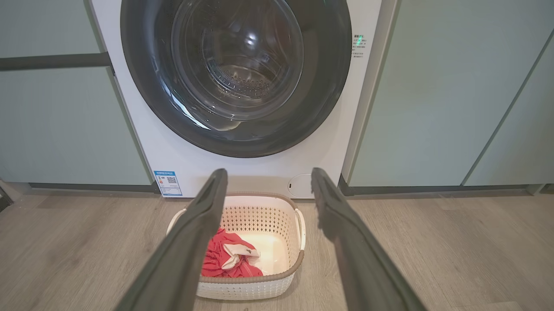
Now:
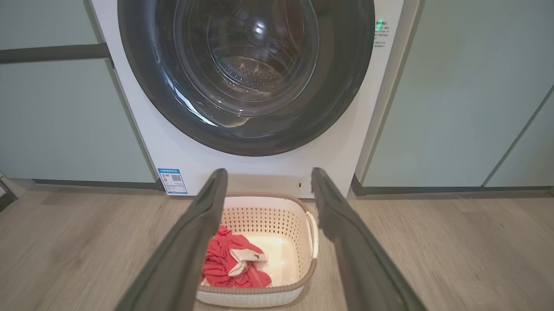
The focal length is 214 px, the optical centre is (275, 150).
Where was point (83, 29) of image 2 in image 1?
[86, 39]
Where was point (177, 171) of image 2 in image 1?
[173, 173]
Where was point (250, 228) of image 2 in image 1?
[243, 227]
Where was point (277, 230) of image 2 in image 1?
[268, 229]
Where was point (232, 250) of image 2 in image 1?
[225, 245]
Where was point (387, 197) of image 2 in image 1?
[373, 196]
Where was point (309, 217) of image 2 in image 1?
[297, 213]
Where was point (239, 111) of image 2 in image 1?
[232, 116]
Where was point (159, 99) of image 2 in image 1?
[157, 104]
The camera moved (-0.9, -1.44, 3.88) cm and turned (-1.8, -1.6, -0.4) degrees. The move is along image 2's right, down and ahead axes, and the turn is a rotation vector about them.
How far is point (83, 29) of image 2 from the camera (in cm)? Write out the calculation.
Match in image 1: (86, 39)
Lens distortion: too large to triangulate
Estimated depth ~ 41.9 cm
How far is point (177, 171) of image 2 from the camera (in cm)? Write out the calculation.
Match in image 1: (173, 173)
Lens distortion: small
Without the rotation = (173, 173) rotated by (1.8, 1.6, 0.4) degrees = (180, 165)
Shift in y = 165 - 171 = -6 px, too small to triangulate
Estimated depth ~ 65.4 cm
